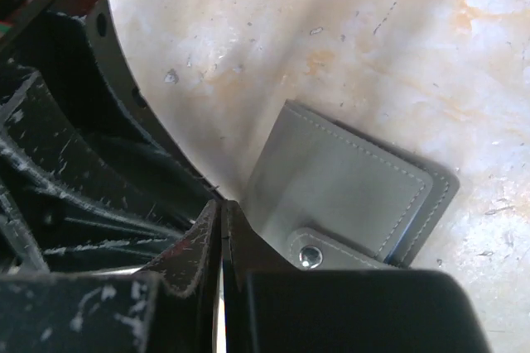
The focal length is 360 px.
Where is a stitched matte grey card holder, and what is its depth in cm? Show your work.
Location: (346, 199)
Endpoints: (255, 166), (424, 240)
Apparent span = sqrt((424 - 255)^2 + (240 - 166)^2) = 184 px
True span: about 8.2 cm
Depth = focal length * true span / apparent span = 360 * 8.2 / 184 = 16.0 cm
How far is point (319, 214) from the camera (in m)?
0.158
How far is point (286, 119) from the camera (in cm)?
17.1
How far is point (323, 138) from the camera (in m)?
0.159
